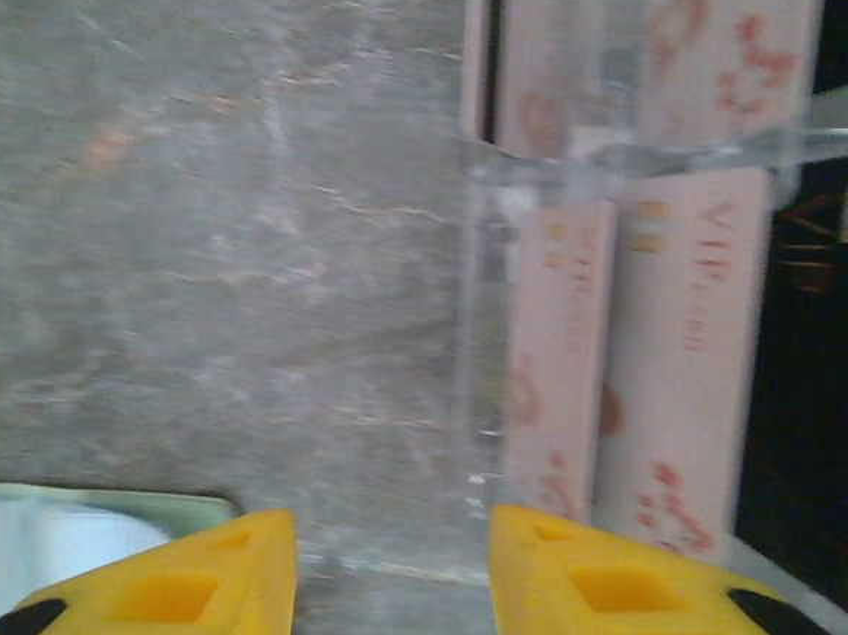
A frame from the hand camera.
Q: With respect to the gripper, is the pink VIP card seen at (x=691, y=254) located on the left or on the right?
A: Right.
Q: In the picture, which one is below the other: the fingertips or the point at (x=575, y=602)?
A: The point at (x=575, y=602).
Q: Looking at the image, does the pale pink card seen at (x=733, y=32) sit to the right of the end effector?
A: Yes.
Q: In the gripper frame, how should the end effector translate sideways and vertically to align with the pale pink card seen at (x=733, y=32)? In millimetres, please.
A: 69 mm to the right, 74 mm up.
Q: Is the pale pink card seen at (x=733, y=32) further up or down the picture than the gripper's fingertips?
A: Up.
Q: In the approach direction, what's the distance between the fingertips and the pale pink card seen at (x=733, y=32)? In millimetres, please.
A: 58 mm.
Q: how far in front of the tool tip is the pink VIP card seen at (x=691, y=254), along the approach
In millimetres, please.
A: 44 mm.
